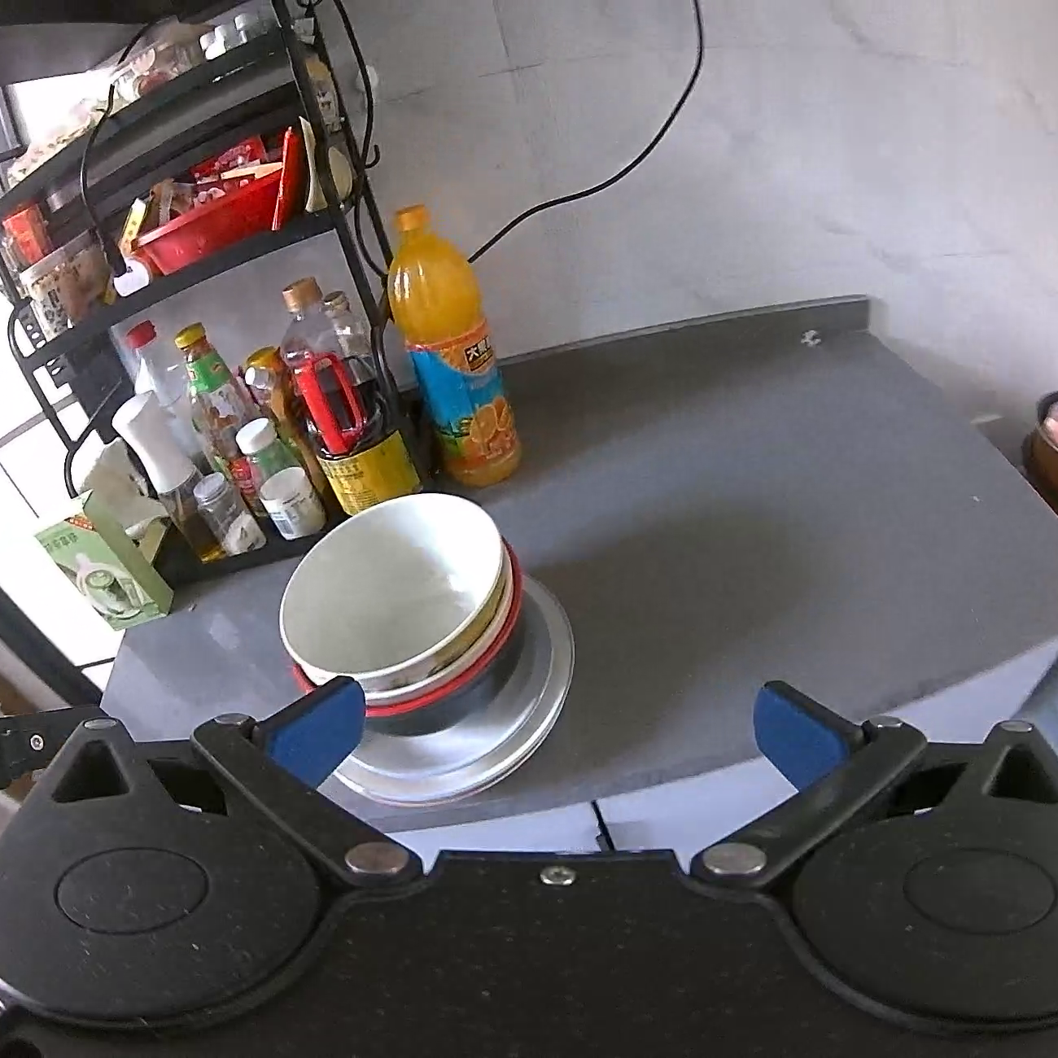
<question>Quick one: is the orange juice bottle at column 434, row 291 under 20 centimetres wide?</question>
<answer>Yes.</answer>
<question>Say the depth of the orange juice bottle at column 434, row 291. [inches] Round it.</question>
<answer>About 19 inches.</answer>
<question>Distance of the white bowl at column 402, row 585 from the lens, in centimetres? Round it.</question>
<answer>Its depth is about 45 centimetres.</answer>
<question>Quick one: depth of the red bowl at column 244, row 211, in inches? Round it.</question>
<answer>Close to 17 inches.</answer>
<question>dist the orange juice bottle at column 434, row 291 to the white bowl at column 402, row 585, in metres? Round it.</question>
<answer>Around 0.26 metres.</answer>
